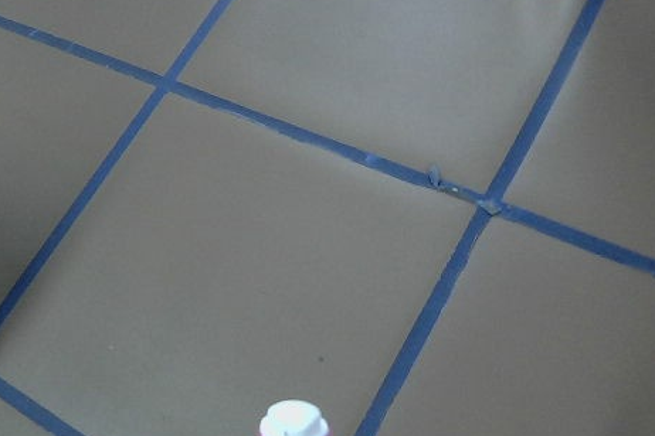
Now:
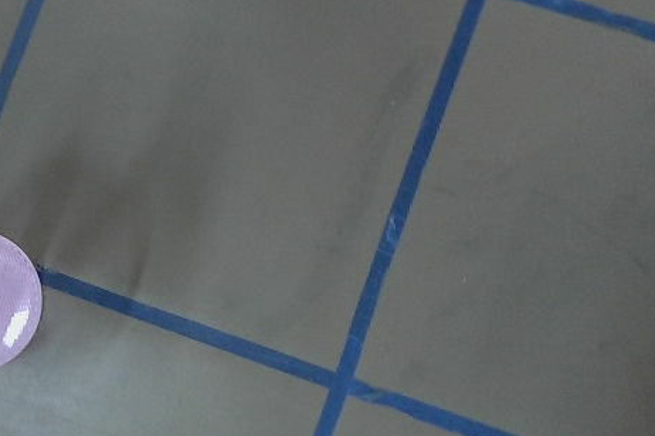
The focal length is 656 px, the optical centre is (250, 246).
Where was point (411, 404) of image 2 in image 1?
out of view
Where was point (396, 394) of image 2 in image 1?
out of view
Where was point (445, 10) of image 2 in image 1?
out of view
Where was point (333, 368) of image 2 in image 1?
out of view
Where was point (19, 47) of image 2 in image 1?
[402, 374]
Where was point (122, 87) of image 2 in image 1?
out of view
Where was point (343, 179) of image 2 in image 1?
out of view
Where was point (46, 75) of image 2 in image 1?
[430, 411]
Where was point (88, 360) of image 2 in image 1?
out of view
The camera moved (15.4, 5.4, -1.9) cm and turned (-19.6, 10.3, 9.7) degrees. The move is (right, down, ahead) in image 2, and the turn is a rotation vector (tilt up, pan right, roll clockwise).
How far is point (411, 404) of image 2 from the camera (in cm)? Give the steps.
In image 1: out of view, so can't triangulate
Estimated depth ≈ 35.7 cm
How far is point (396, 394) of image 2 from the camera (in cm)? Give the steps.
In image 1: out of view, so can't triangulate
Estimated depth ≈ 35.8 cm
